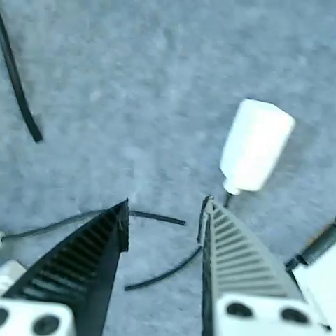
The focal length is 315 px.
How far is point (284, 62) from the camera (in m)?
0.177
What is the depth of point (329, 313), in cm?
19.7
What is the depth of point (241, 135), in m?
0.181
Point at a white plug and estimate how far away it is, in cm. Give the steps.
Position in the image: (255, 150)
Opposite edges: (228, 137), (277, 161)
Size in the image = sqrt((277 - 228)**2 + (161 - 137)**2) = 55 px
Real size ~ 3.2 cm
Depth = focal length * real size / size in the image = 315 * 3.2 / 55 = 18.3 cm
